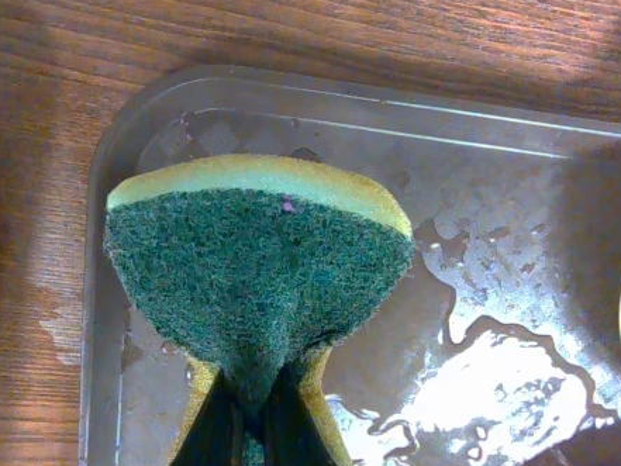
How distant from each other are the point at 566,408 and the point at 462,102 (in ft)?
0.546

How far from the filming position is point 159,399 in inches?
7.79

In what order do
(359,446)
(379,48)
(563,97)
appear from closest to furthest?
(379,48) → (563,97) → (359,446)

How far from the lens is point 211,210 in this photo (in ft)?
0.239

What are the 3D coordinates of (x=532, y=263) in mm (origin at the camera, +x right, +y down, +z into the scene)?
(100, 14, 219)

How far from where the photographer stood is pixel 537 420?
24.3cm

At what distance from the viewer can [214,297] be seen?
0.077 meters

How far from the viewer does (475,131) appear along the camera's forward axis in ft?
0.635

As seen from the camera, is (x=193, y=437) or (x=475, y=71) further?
(x=475, y=71)

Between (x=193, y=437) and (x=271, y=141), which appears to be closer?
(x=193, y=437)

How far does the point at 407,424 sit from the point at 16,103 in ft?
0.727

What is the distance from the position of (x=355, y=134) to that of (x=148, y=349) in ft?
0.412

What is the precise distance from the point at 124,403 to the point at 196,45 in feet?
0.504

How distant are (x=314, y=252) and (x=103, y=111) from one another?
0.127m

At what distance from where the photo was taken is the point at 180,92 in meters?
0.157

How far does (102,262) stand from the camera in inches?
6.98

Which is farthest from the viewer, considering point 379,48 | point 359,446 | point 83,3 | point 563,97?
point 359,446

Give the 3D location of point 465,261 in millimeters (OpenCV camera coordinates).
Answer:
(68, 12, 212)

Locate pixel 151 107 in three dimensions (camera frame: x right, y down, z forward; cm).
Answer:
(-5.7, -4.5, 15.9)

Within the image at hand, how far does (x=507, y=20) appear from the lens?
189 mm

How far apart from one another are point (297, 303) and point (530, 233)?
16.7 cm

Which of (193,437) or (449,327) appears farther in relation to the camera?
(449,327)

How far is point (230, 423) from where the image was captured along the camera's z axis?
0.229ft
